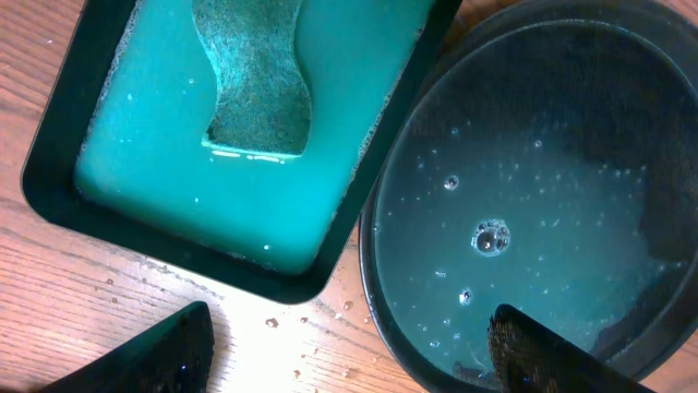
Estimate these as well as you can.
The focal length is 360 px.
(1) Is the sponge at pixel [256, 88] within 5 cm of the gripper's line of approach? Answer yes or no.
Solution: No.
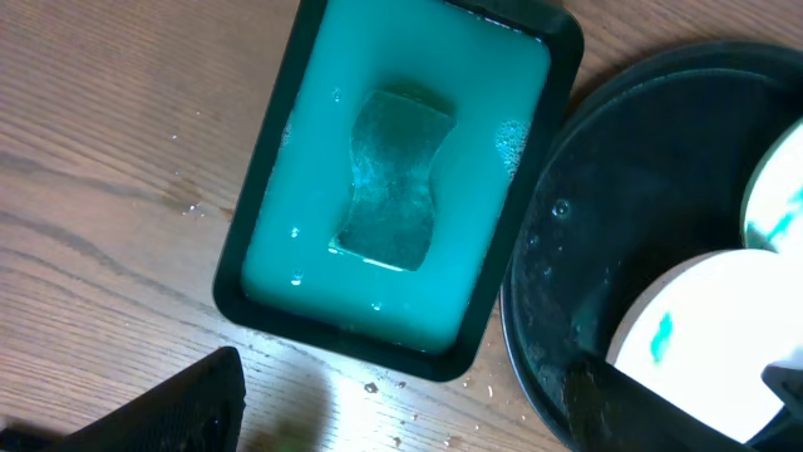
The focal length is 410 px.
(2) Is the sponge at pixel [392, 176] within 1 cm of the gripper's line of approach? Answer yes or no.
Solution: No.
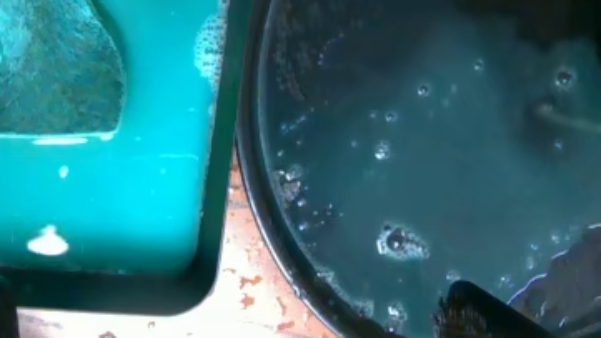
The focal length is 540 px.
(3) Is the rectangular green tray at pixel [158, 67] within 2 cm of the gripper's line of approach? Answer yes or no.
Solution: No.
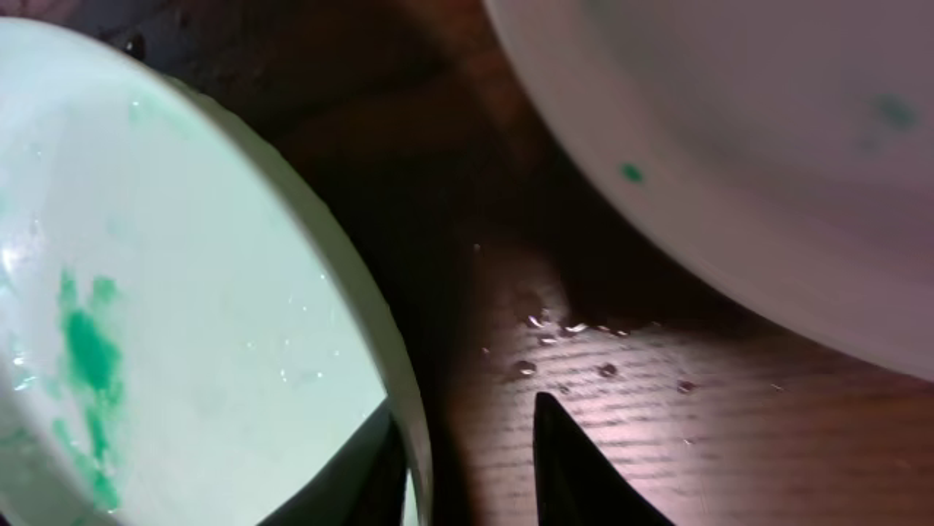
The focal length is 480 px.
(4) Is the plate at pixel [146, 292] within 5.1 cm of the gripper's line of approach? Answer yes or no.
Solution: No.
